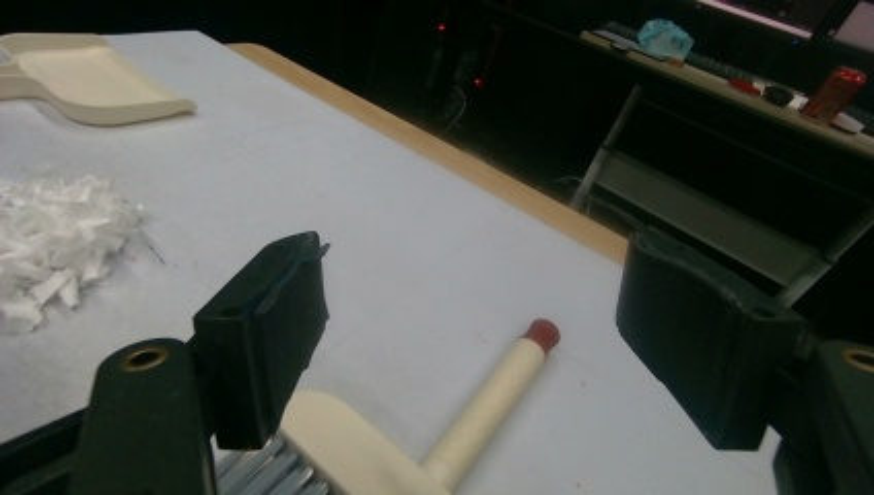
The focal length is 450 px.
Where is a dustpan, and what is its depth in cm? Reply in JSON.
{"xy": [64, 69], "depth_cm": 44.2}
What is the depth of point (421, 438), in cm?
23.8
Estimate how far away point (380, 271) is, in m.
0.332
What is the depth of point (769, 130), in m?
0.964
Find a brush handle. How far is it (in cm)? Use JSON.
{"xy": [454, 454], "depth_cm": 22.6}
